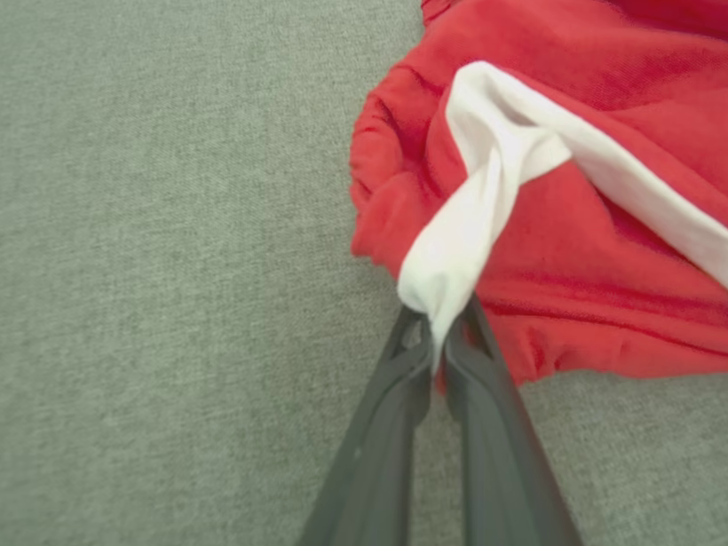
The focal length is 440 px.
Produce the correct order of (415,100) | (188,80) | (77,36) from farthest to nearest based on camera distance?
(77,36)
(188,80)
(415,100)

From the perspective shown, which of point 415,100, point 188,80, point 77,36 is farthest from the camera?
point 77,36

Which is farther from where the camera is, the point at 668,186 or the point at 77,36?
the point at 77,36

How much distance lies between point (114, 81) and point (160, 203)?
6.3 cm

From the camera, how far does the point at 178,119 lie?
14.9cm

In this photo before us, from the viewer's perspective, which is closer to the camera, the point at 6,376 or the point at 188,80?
the point at 6,376

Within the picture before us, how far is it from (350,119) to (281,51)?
0.044m

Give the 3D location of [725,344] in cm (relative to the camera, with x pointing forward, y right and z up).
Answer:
(8.5, 8.0, -1.6)

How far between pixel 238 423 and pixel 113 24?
169 mm

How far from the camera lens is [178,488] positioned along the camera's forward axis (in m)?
0.103

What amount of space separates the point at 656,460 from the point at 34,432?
145 millimetres

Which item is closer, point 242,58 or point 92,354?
point 92,354

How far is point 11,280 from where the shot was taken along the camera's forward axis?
0.433 ft

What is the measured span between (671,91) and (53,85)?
0.205m

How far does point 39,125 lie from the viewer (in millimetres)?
157

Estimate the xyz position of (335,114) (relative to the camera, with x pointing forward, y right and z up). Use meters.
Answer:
(0.140, -0.009, 0.051)

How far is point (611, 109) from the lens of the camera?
0.337ft

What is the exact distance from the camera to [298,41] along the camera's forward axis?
15.9 cm

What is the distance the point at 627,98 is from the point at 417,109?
5.6 centimetres

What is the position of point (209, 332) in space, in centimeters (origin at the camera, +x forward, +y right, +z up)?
(11.6, -3.8, -1.5)

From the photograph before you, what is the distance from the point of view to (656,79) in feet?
0.335

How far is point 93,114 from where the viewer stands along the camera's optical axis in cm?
15.6

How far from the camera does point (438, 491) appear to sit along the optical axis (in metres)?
0.095
